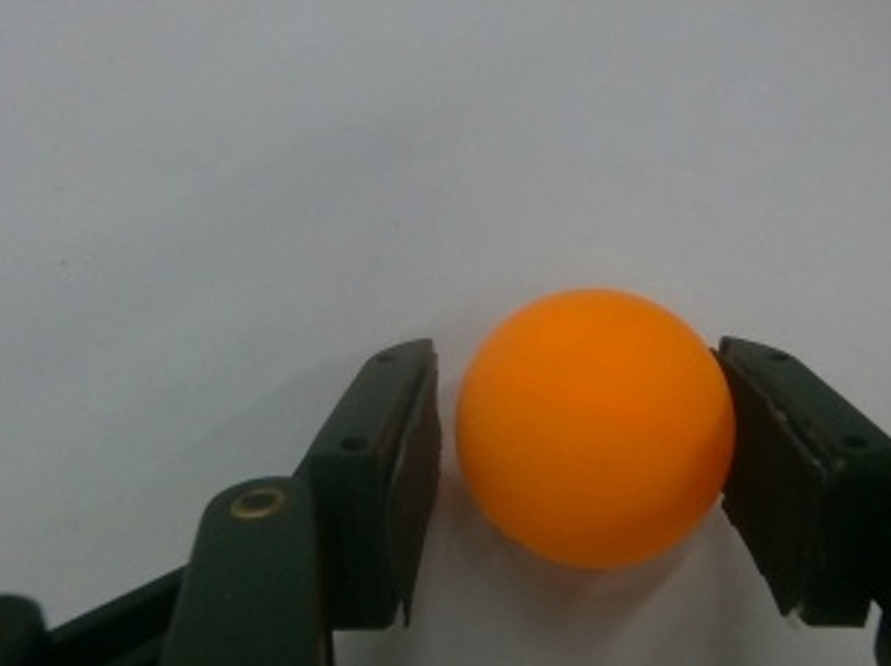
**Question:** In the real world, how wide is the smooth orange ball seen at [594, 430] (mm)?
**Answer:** 33 mm

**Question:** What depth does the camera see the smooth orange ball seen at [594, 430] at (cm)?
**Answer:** 7.0 cm

